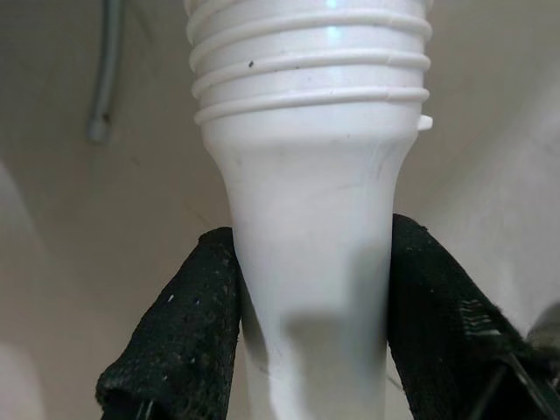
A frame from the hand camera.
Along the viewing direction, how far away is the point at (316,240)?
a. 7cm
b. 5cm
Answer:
a.
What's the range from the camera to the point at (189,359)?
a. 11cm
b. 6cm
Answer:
b.
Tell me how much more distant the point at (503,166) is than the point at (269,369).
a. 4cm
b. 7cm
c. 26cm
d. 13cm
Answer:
c.
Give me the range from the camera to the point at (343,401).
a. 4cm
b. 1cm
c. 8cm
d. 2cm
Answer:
c.
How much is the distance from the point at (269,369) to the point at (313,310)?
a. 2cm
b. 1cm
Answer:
a.
